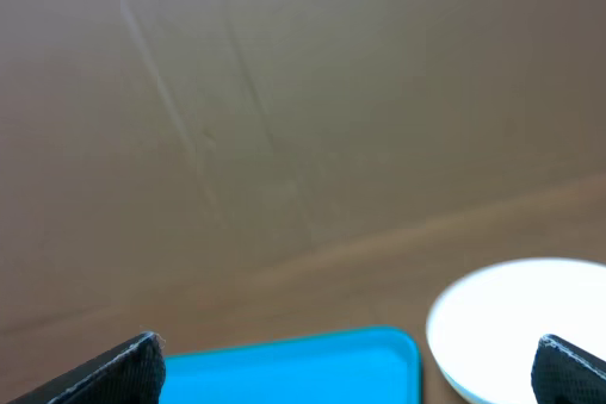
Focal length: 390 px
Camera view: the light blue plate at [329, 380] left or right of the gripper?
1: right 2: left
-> 2
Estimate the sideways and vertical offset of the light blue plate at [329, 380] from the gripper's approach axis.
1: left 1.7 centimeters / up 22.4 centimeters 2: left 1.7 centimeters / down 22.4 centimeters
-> 2
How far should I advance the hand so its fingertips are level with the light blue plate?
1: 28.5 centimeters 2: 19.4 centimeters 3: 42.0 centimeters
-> 2
